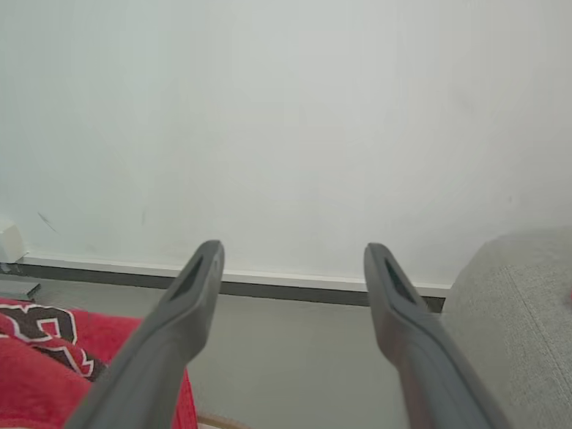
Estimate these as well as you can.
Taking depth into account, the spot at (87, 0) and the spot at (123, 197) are fourteen inches apart.
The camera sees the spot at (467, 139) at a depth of twenty-two inches.
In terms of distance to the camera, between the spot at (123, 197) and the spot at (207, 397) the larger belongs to the spot at (123, 197).
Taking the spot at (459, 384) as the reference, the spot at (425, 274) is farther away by twenty-five inches.
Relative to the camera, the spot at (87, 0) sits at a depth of twenty-four inches.
